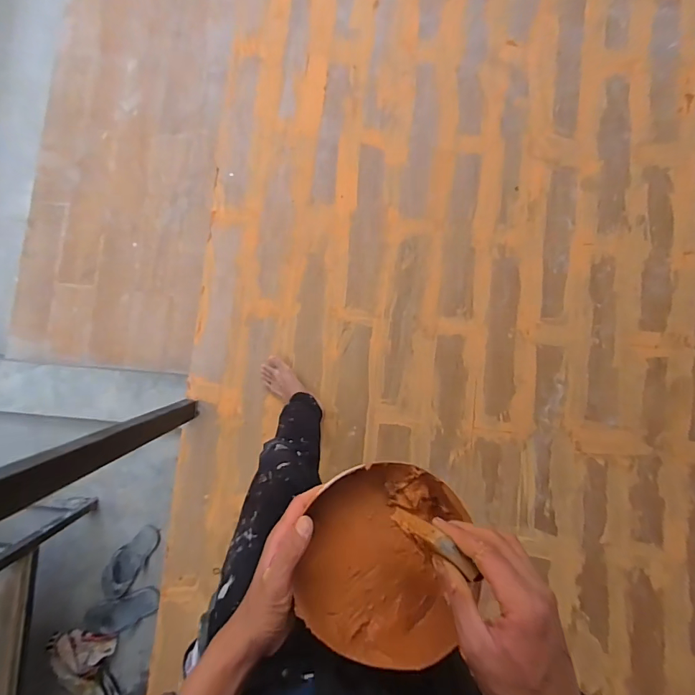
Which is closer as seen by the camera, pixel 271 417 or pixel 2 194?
pixel 271 417

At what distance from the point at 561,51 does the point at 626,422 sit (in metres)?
1.210

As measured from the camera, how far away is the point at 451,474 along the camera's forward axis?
1.306 metres

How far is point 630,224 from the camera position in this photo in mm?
1311

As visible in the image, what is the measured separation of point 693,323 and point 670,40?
0.859 meters

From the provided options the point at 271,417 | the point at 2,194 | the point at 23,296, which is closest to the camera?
the point at 271,417

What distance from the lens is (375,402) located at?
1.310m

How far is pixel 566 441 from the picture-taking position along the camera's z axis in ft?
4.320

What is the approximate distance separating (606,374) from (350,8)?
58.22 inches

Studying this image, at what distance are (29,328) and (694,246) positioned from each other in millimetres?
2269

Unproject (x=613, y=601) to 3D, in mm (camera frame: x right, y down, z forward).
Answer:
(773, 729, 1343)

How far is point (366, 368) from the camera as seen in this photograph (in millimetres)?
1310

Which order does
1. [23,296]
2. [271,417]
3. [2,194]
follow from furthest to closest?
[2,194]
[23,296]
[271,417]

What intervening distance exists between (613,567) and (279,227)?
145.1cm

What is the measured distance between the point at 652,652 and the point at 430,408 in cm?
92.7

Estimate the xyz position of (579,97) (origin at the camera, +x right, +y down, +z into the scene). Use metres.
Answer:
(0.738, -0.811, 1.274)

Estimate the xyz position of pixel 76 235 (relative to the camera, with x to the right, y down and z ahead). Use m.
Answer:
(-1.053, -0.441, 1.453)

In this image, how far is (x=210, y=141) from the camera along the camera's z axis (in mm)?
1439

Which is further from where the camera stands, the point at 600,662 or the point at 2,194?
the point at 2,194

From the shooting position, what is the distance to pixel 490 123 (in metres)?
1.273

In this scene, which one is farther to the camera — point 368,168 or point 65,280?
point 65,280

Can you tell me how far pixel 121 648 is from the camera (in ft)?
4.639

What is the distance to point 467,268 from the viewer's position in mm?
1295
